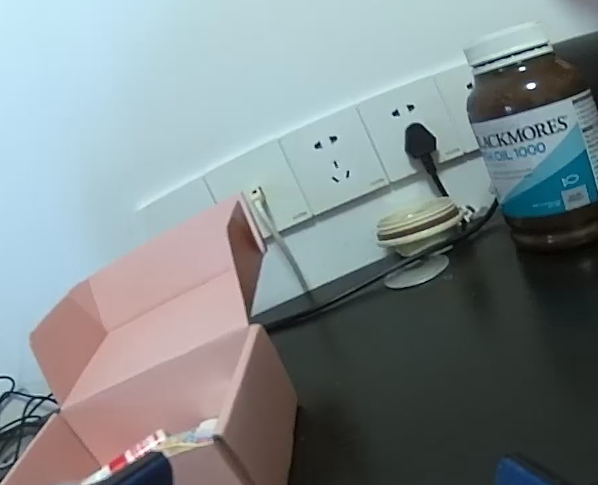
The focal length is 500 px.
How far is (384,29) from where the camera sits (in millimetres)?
482

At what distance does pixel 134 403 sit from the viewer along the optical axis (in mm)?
312

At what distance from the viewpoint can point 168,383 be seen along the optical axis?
1.007 feet

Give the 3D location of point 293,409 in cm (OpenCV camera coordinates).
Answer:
(-0.4, 9.9, 28.4)

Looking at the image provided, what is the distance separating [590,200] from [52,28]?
568mm

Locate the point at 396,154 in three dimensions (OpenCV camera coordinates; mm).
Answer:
(98, -92, 499)

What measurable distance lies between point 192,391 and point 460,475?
18.5 cm

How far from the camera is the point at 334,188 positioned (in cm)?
50.8

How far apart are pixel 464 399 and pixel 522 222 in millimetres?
171

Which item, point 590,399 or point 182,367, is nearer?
point 590,399

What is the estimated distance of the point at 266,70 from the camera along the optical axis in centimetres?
49.7

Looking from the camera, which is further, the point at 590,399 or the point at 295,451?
the point at 295,451

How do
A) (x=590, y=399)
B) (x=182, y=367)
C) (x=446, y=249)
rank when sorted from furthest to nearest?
(x=446, y=249) > (x=182, y=367) > (x=590, y=399)

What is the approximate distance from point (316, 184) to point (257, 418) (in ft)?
1.044

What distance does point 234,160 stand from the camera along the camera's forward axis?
509 mm

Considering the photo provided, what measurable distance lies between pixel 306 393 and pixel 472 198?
0.299 m

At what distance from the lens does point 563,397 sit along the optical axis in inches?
7.63

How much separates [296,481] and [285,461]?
1.3 centimetres

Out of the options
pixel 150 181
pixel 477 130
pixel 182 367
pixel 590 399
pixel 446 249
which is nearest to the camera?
pixel 590 399

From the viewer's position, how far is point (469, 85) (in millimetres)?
483

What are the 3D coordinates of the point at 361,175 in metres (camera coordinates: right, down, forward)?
(0.062, -0.069, 0.505)

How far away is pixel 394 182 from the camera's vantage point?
50.6 cm

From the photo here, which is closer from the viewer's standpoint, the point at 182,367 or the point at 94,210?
the point at 182,367
